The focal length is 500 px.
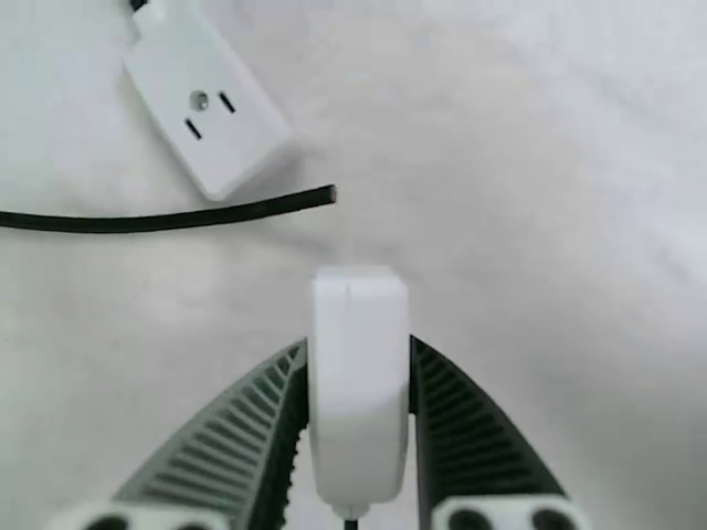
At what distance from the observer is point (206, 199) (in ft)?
0.479

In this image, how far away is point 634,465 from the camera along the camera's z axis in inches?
6.37

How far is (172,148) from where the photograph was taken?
0.463ft

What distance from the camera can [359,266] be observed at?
14.9cm

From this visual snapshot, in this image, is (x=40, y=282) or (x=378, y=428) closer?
(x=378, y=428)

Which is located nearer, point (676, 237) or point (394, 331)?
point (394, 331)

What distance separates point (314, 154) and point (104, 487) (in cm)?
13.7

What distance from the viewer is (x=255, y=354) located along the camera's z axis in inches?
6.23

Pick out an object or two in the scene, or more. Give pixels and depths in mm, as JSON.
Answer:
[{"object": "table", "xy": [576, 167], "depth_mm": 138}, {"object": "white plug", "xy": [356, 320], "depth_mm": 110}, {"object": "free outlet socket", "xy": [204, 109], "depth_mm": 138}]

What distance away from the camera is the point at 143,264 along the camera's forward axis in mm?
152

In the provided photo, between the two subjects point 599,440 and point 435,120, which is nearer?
point 435,120

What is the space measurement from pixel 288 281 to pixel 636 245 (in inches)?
3.95

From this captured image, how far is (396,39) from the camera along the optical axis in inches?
5.16

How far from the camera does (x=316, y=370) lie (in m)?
0.112

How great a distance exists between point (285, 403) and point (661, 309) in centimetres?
11.4

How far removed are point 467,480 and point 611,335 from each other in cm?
9.0

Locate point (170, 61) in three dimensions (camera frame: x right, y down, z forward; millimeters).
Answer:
(-46, -53, 135)

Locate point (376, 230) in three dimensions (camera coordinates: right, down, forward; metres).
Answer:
(0.010, -0.008, 0.145)
